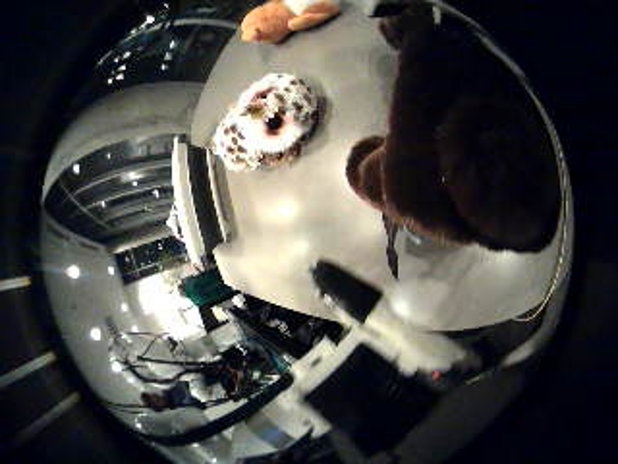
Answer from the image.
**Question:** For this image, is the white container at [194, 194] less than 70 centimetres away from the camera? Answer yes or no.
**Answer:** yes

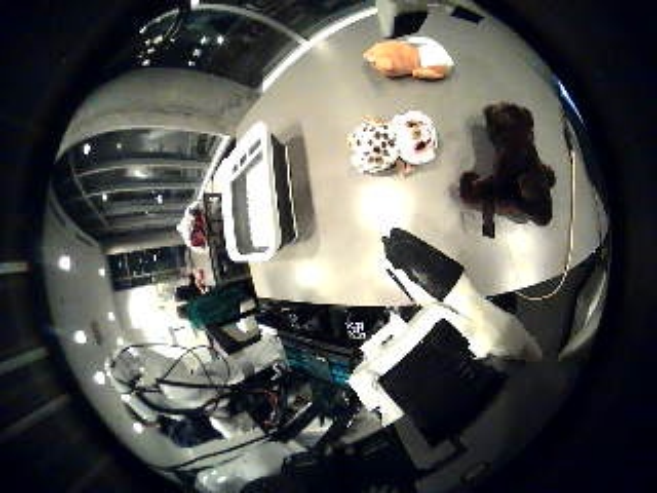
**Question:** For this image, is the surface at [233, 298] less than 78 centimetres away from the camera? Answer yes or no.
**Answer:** no

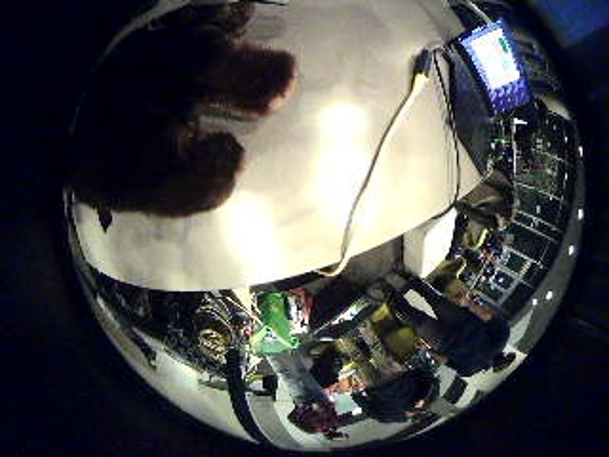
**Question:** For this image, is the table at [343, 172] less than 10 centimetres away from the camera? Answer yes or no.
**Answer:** no

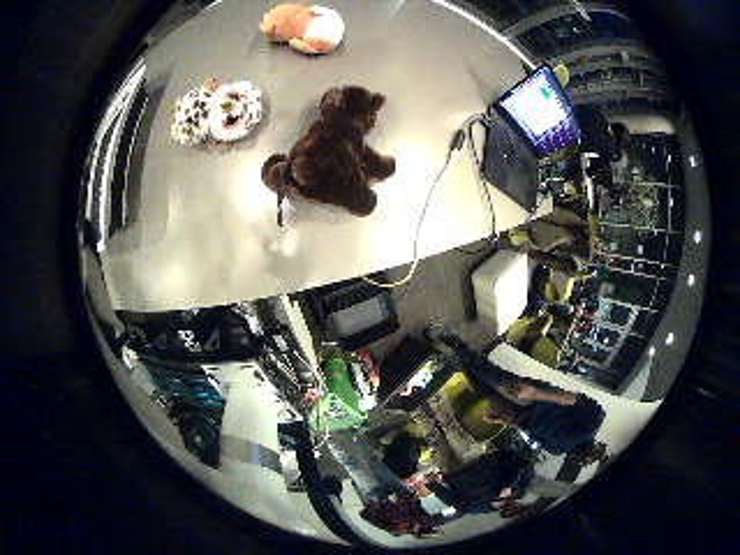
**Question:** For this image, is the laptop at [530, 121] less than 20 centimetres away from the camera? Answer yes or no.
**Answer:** no

